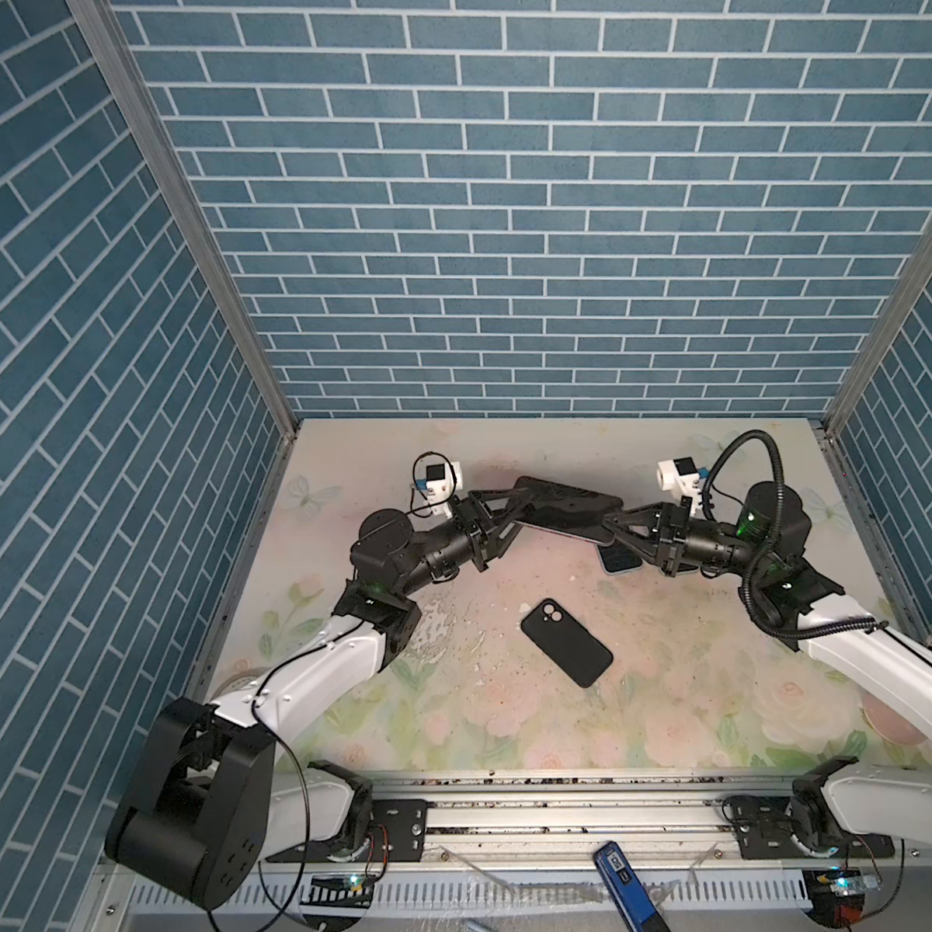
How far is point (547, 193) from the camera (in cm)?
89.4
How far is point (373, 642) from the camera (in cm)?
59.0
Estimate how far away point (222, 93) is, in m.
0.789
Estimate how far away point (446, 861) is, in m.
0.734
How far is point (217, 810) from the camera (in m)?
0.409
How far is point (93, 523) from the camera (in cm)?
72.1
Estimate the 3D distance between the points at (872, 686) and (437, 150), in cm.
87.3
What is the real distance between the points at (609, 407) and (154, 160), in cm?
87.8
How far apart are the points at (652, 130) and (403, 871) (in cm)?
105.7
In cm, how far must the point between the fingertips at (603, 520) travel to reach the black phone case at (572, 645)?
30.3
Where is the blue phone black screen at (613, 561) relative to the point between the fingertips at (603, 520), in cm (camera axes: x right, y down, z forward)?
4.9, 9.5, 28.4
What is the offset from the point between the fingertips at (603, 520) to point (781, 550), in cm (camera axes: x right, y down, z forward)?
17.5, 2.2, -11.7
